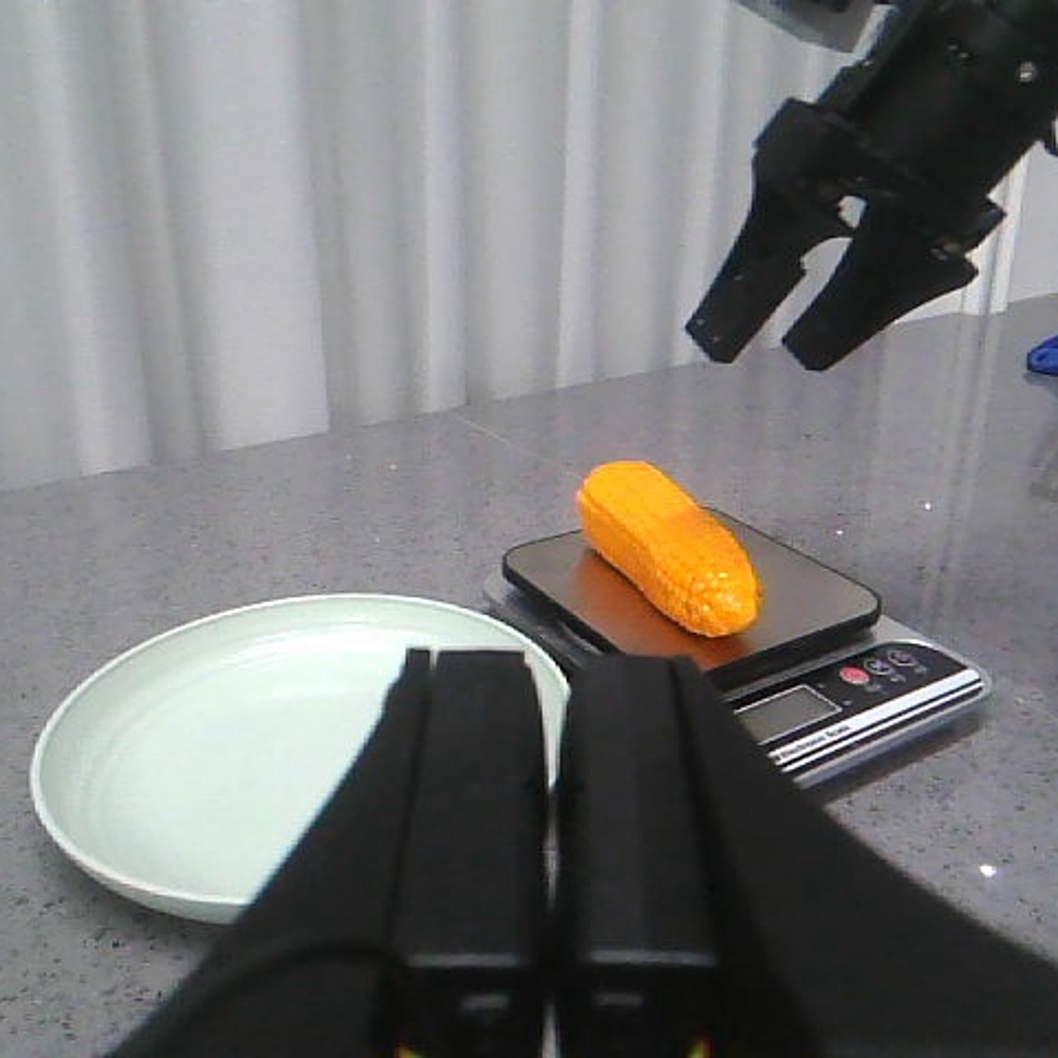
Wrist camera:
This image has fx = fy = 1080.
Q: Would turning the camera left swing it away from or toward the scale seen at <832, 684>?
A: away from
Q: Dragging the scale seen at <832, 684> to the right in the image: away from the centre or toward the centre?
A: away from the centre
